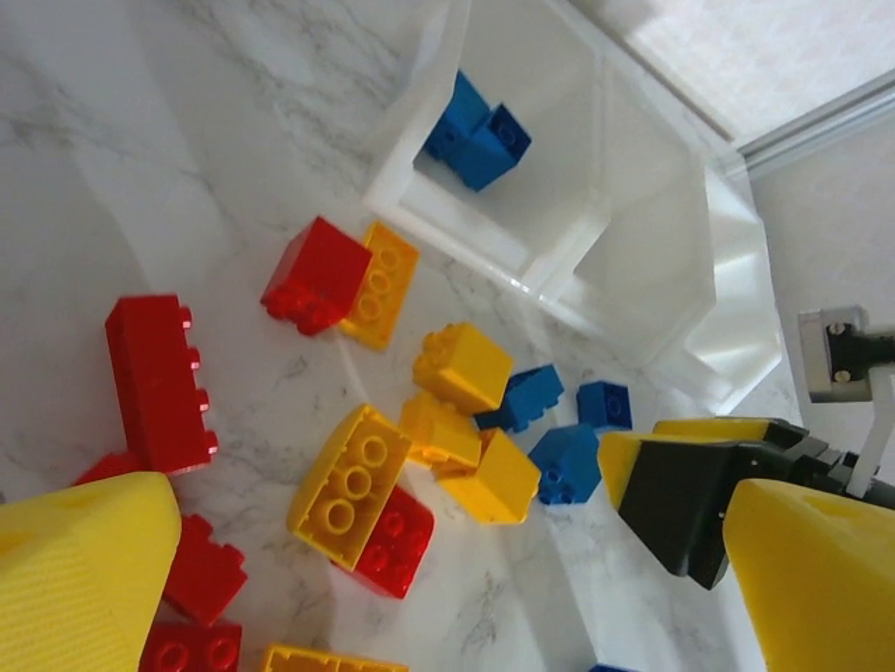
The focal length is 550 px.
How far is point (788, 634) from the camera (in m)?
0.082
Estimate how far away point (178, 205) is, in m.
0.240
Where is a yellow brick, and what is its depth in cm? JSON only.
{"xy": [343, 493], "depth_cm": 23.3}
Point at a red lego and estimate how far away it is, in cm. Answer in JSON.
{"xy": [312, 290], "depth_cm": 23.6}
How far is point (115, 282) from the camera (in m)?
0.216
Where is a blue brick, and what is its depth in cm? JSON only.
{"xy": [533, 392], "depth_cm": 30.9}
